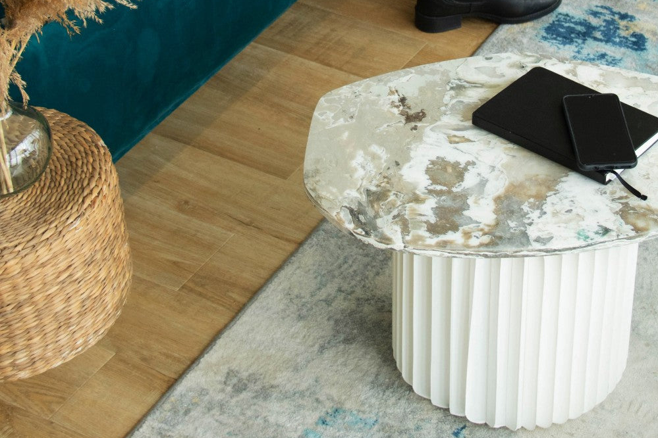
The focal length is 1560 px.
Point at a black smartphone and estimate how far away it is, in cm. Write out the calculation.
Pixel: (599, 131)
Endpoints: (580, 95), (618, 169)
Apparent size = sqrt((618 - 580)**2 + (169 - 95)**2) = 83 px
Actual size ~ 9.9 cm
Distance from the camera = focal length * actual size / apparent size = 1560 * 9.9 / 83 = 186.1 cm
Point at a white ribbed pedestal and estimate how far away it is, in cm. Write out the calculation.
Pixel: (514, 332)
Endpoints: (392, 337), (630, 327)
Apparent size = sqrt((630 - 392)**2 + (337 - 327)**2) = 238 px
Actual size ~ 29.4 cm
Distance from the camera = focal length * actual size / apparent size = 1560 * 29.4 / 238 = 192.7 cm
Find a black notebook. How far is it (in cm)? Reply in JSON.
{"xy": [548, 118], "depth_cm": 189.0}
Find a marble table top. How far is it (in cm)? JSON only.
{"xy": [494, 179], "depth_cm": 183.0}
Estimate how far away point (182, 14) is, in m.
2.276
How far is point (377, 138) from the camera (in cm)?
190.2
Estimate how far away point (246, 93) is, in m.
2.636
